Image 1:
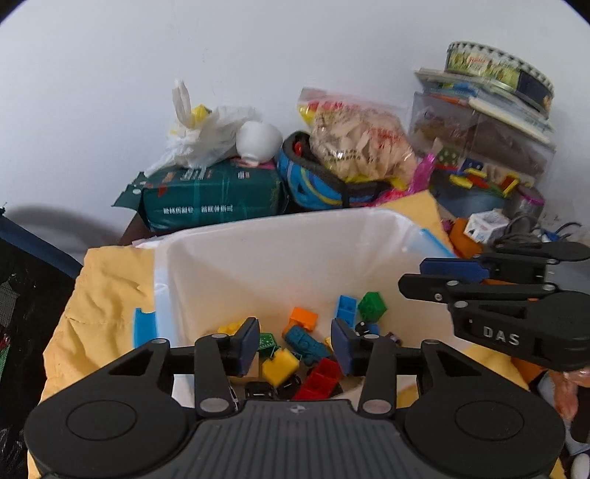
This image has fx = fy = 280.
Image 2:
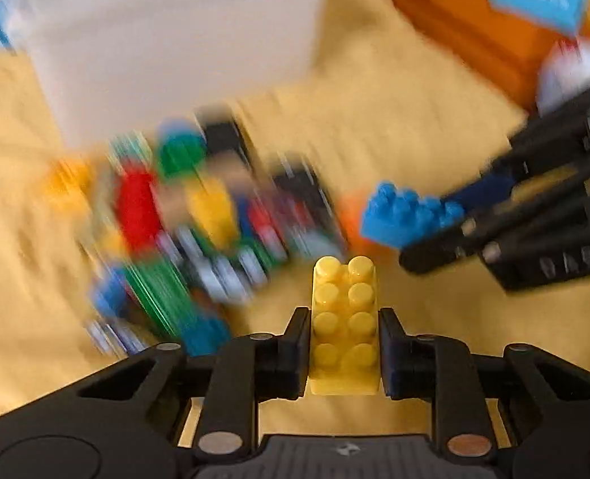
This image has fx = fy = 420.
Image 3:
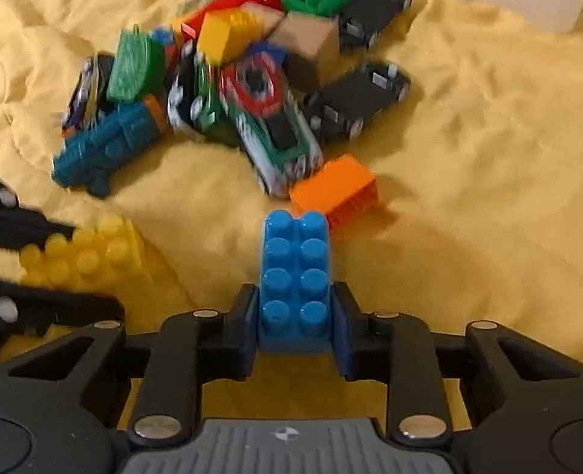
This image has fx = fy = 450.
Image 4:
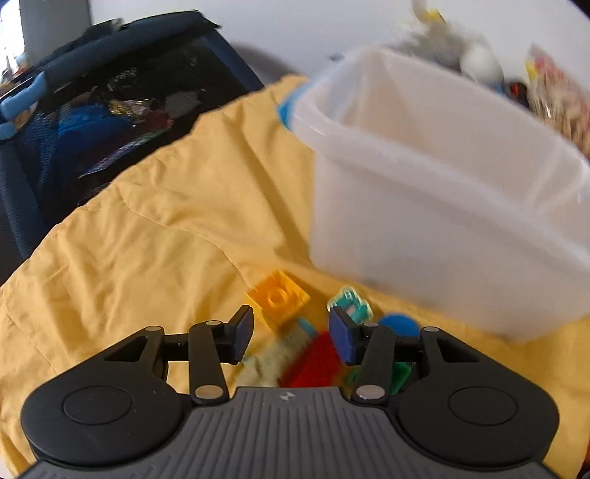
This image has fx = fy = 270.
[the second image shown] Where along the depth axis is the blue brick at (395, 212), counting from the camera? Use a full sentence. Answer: Relative to the camera, the blue brick at (395, 212) sits at a depth of 19.4 centimeters.
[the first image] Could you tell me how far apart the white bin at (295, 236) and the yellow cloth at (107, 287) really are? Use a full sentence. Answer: The direct distance between the white bin at (295, 236) and the yellow cloth at (107, 287) works out to 24.9 centimeters.
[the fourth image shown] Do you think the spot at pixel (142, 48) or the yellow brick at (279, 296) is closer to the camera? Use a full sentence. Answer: Checking the spot at pixel (142, 48) against the yellow brick at (279, 296), the one with less depth is the yellow brick at (279, 296).
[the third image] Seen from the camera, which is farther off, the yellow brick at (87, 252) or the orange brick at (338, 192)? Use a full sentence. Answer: Ranking the yellow brick at (87, 252) and the orange brick at (338, 192) by depth, the farther comes out as the orange brick.
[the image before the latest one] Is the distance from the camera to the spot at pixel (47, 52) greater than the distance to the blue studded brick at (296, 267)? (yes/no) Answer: Yes.
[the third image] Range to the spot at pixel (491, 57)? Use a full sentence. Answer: Relative to the camera, the spot at pixel (491, 57) sits at a depth of 22.1 centimeters.
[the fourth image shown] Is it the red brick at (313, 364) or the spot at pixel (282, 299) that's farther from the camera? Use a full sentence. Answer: Comparing the red brick at (313, 364) with the spot at pixel (282, 299), the object at greater depth is the spot at pixel (282, 299).
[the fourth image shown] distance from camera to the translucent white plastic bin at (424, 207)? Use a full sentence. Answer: From the lens, the translucent white plastic bin at (424, 207) is about 12.1 centimeters away.
